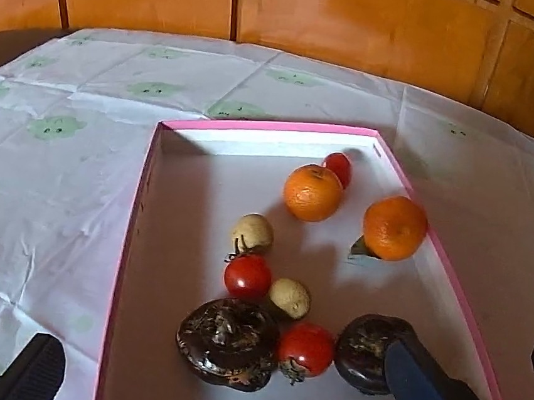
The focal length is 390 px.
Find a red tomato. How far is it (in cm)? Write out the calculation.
Position in the image: (246, 276)
Edges: (223, 277), (271, 277)
Size in the image = 271 - 223 = 48 px
Physical size ~ 2.5 cm
Distance = focal length * physical size / size in the image = 390 * 2.5 / 48 = 20.3 cm
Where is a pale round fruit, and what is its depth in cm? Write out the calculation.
Position in the image: (288, 293)
Edges: (273, 282), (308, 311)
Size in the image = sqrt((308 - 273)**2 + (311 - 282)**2) = 45 px
Physical size ~ 2.4 cm
Distance = focal length * physical size / size in the image = 390 * 2.4 / 45 = 20.8 cm
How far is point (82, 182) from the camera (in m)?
0.293
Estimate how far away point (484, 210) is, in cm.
28.7
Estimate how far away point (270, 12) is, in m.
0.505
